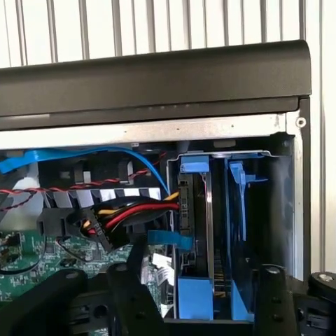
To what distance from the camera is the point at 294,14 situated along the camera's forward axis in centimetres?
29.5

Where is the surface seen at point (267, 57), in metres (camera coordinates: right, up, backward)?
(0.050, 0.055, -0.138)

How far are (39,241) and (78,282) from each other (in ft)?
0.89

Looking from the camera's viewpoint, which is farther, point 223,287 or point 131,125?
point 223,287

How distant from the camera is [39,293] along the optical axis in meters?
0.09

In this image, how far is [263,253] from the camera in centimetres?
21.9

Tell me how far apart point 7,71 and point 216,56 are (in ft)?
0.39

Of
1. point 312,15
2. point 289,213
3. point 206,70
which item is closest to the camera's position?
point 206,70

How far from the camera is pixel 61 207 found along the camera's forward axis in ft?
0.79

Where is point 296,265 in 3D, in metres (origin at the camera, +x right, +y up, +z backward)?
(0.069, -0.053, -0.146)

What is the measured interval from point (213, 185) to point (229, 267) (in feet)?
0.19

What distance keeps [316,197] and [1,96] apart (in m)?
0.31

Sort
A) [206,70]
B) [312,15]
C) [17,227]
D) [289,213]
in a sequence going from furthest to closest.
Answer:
[17,227], [312,15], [289,213], [206,70]

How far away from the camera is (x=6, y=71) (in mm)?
160

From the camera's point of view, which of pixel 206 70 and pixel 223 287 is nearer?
pixel 206 70

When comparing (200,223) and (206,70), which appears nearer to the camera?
(206,70)

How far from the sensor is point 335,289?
0.296 ft

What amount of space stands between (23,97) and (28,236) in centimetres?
23.4

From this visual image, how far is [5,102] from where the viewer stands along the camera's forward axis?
0.16 metres

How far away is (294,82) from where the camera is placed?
0.14 m

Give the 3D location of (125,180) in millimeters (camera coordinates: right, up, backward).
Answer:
(-33, -10, -214)

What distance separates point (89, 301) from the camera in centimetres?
9.4

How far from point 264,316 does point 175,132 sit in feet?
0.31
